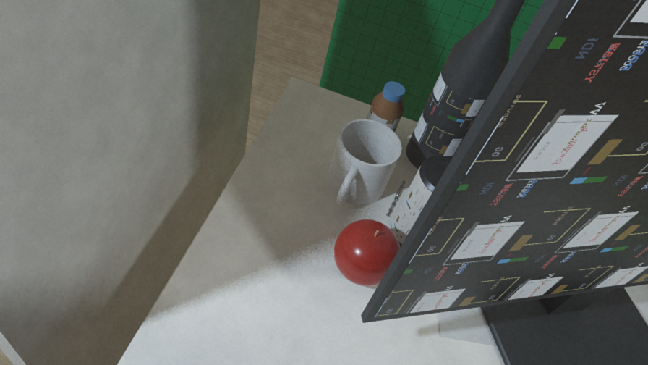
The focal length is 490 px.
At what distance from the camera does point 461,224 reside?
1.166 ft

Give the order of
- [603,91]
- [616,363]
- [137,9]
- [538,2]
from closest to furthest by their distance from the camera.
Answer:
1. [603,91]
2. [137,9]
3. [616,363]
4. [538,2]

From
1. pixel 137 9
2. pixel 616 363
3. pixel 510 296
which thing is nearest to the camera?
pixel 137 9

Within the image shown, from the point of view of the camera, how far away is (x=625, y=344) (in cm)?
61.1

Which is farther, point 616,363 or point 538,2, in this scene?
point 538,2

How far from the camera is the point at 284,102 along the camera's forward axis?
2.584ft

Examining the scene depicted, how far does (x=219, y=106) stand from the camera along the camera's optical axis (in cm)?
75.4

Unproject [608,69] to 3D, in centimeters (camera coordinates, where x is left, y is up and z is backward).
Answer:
(-14.7, 5.9, -25.5)

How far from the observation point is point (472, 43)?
600 mm

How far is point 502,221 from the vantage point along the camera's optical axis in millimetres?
366

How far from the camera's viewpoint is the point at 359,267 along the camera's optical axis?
21.95 inches

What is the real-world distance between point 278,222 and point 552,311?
36.0 cm

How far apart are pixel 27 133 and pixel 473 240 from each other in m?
0.339

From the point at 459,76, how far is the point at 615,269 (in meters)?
0.280

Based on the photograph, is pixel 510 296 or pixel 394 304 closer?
pixel 394 304

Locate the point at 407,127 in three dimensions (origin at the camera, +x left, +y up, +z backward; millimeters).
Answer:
(-136, 89, -805)

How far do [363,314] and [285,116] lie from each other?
38.7cm

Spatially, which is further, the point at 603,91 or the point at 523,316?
the point at 523,316

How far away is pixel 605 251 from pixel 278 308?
341 mm

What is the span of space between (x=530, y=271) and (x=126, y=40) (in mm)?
423

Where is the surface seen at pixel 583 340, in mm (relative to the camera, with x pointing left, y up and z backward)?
(-317, -193, -603)

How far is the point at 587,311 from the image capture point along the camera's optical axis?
0.632m

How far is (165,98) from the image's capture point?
1.831 ft
